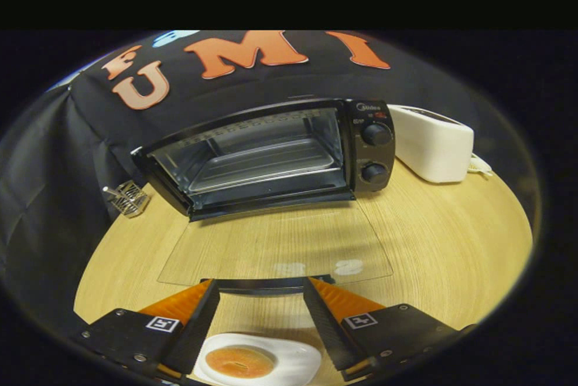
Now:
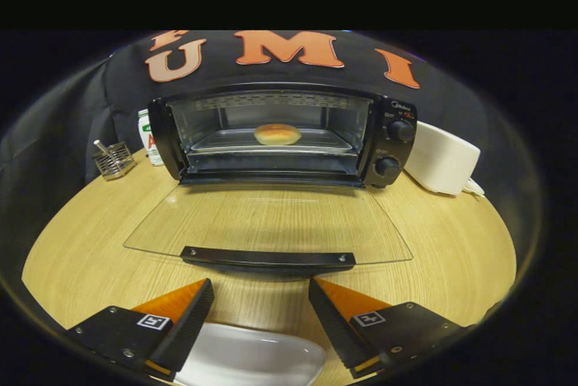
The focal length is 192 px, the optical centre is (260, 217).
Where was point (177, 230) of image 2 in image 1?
[198, 261]
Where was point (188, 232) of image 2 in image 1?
[207, 262]
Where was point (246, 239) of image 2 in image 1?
[252, 264]
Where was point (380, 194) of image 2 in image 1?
[376, 198]
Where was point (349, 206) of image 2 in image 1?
[344, 218]
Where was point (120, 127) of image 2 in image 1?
[123, 158]
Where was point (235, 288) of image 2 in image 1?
[248, 304]
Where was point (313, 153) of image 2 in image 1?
[297, 175]
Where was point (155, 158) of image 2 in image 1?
hidden
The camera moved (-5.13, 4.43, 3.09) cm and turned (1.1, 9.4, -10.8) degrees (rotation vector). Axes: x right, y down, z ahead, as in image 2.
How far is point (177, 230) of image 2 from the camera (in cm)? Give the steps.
In image 1: (198, 261)
Lens distortion: too large to triangulate
Depth: about 24.2 cm
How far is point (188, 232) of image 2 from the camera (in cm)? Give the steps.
In image 1: (207, 262)
Lens distortion: too large to triangulate
Depth: about 23.9 cm
